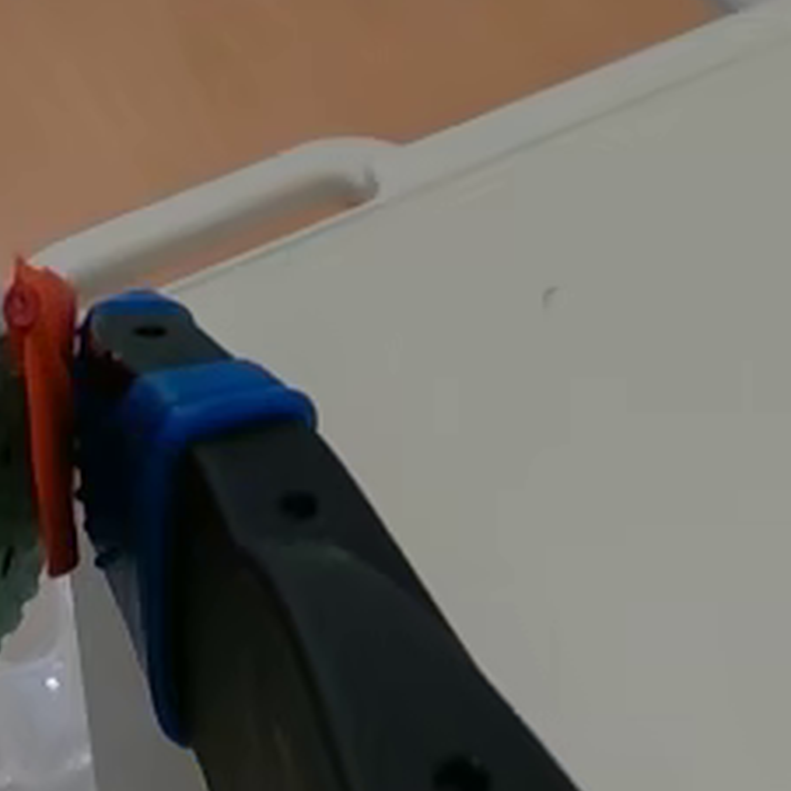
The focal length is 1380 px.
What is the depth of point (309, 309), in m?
0.389
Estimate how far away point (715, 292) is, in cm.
37.9
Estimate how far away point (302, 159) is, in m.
0.439
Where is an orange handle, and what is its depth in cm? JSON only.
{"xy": [47, 400], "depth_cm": 12.2}
